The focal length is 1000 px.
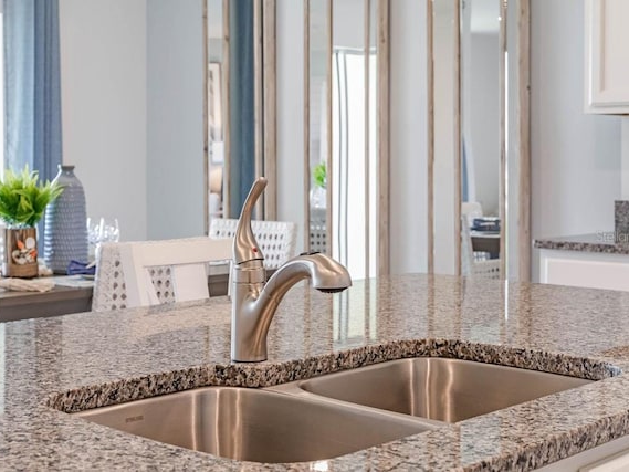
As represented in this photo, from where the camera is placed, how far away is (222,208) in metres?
5.85

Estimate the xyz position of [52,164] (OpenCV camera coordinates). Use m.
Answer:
(-1.58, -0.43, 5.99)

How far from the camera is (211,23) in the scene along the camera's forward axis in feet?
19.2

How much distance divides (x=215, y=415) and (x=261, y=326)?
0.51 feet

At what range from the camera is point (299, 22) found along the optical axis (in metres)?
5.43

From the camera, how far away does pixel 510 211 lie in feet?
14.7

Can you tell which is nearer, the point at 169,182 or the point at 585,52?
the point at 585,52

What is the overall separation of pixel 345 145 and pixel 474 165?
84 centimetres

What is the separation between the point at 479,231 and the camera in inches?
181

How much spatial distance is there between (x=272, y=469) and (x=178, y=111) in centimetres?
537

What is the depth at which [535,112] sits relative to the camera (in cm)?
449

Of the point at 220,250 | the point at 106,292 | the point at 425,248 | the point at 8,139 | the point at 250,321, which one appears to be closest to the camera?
the point at 250,321

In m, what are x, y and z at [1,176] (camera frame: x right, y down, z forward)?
(-1.88, -0.36, 5.97)

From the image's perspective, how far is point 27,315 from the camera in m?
3.22

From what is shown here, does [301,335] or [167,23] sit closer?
[301,335]

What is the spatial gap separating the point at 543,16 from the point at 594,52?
579mm

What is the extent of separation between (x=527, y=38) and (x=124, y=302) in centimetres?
221

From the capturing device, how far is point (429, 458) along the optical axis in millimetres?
1037

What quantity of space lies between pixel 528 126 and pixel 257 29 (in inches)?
71.4

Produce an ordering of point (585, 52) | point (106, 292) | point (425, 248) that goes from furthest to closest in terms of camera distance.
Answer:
point (425, 248)
point (585, 52)
point (106, 292)

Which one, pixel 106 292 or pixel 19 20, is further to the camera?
pixel 19 20

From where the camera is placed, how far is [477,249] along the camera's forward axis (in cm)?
462

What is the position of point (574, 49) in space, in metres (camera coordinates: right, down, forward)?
(1.13, -0.81, 4.35)
